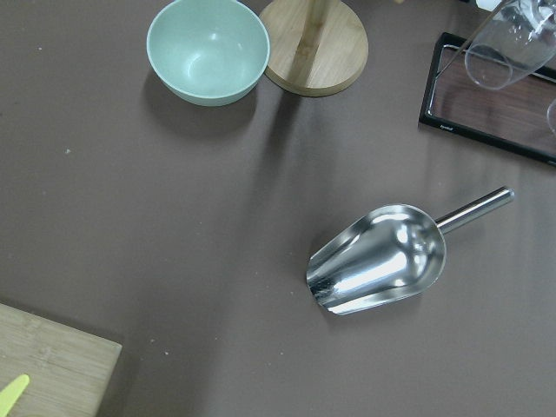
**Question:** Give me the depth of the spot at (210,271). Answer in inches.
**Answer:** ~17.0 inches

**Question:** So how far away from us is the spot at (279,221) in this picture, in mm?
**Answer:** ~455 millimetres

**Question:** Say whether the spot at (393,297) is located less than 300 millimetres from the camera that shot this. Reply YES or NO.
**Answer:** NO

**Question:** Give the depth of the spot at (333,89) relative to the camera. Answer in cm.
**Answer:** ~50.0 centimetres

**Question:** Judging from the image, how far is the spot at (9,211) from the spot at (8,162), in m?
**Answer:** ~0.057 metres

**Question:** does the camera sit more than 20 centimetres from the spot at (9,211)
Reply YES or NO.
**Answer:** YES

